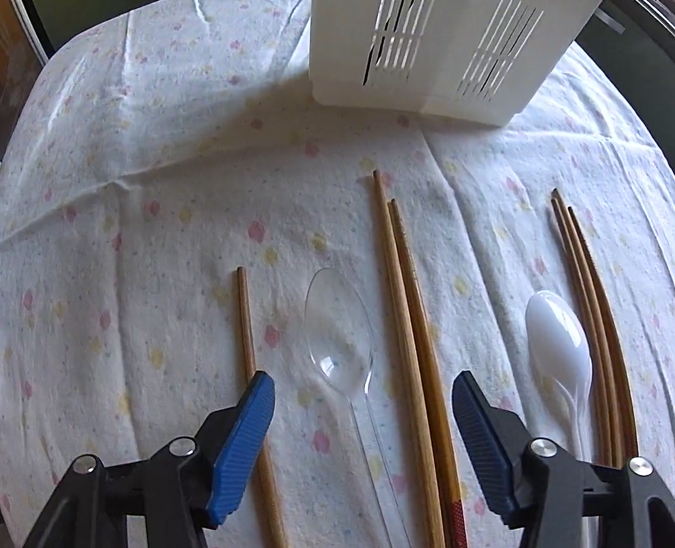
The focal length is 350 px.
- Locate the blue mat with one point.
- No blue mat in view, so I can't say.
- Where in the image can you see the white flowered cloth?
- column 164, row 174
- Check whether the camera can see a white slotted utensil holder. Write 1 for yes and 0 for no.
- 1
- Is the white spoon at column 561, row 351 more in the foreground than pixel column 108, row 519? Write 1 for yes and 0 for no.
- 0
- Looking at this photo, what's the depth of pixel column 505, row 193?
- 18.1 centimeters
